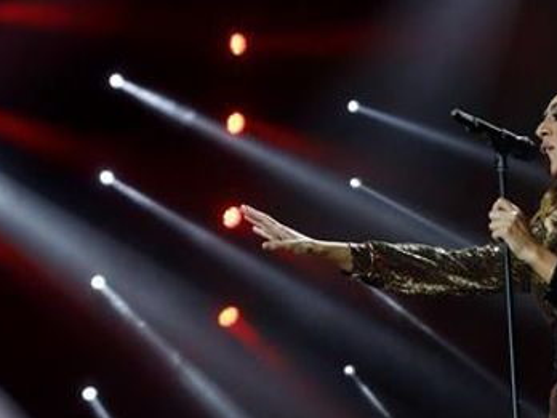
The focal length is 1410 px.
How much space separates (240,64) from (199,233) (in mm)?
1302

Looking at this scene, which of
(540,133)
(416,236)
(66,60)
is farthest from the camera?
(416,236)

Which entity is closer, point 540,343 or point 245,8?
point 245,8

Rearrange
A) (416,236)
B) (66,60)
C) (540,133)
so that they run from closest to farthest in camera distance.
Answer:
(540,133), (66,60), (416,236)

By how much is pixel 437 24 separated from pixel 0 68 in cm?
338

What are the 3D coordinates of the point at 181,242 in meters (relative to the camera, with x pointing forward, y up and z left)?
(10.36, -0.25, 0.71)

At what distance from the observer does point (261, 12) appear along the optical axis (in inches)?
387

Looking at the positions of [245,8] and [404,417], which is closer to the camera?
[245,8]

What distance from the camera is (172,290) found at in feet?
34.8

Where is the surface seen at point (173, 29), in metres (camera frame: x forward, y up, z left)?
(9.54, 1.21, 0.71)

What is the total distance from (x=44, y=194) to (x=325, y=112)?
2.24 m

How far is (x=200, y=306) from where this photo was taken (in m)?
10.8

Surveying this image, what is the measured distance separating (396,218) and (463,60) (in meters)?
1.38

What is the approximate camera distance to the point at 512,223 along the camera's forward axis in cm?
290

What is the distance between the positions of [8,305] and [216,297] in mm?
1648

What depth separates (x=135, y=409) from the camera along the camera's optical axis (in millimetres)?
10992

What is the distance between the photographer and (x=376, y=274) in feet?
11.1

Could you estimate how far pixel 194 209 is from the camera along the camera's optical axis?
1038 centimetres

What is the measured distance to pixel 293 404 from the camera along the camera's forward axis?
11552mm

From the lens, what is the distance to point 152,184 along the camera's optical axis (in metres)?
10.1

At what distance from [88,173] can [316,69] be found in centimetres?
186

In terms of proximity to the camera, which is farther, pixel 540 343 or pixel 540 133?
pixel 540 343

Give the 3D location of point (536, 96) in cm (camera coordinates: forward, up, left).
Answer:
(1114, 89, -204)
